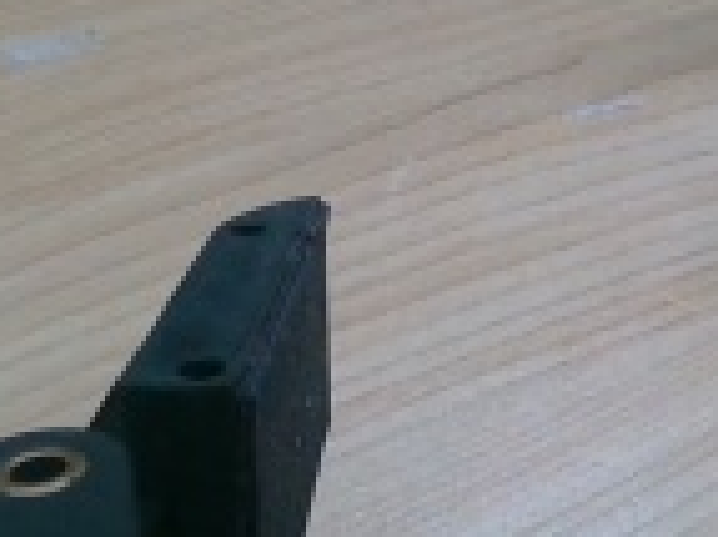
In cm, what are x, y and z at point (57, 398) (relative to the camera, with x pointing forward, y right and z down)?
(17.5, -4.6, 2.0)

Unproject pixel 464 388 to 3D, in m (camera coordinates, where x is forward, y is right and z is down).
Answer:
(0.177, 0.017, 0.019)

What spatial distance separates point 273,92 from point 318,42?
0.079 feet

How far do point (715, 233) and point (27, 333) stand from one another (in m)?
0.127

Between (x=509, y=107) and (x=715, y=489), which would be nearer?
(x=715, y=489)

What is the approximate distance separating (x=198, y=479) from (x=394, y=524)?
0.287ft

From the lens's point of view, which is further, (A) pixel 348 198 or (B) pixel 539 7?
(B) pixel 539 7

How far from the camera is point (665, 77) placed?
0.252 metres

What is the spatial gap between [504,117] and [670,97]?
0.134 feet

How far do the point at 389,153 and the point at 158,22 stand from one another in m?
0.074

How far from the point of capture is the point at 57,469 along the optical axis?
2.86 inches

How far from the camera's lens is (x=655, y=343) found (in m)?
0.186

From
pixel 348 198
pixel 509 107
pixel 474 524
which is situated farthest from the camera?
pixel 509 107

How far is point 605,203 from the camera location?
0.705 ft

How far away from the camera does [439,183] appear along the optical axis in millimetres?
218

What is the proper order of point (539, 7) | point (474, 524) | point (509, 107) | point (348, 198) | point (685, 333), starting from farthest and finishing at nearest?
point (539, 7) → point (509, 107) → point (348, 198) → point (685, 333) → point (474, 524)

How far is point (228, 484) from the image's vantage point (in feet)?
0.245

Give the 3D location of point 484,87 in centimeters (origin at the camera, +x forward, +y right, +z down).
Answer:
(24.5, 2.9, -4.1)

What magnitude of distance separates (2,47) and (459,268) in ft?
0.401

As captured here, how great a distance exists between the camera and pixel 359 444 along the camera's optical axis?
169 millimetres

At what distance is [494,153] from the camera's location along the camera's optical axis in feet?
0.743

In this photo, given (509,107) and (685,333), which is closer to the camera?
(685,333)

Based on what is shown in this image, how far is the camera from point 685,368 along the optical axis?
0.596ft
